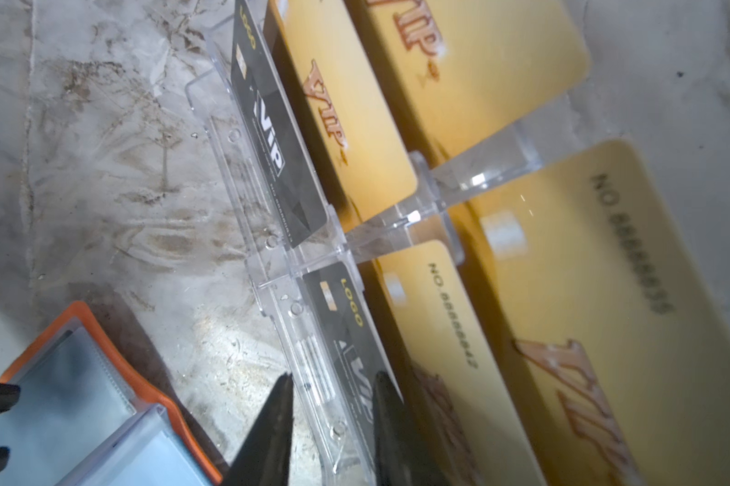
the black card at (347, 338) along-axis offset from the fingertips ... 2.0 centimeters
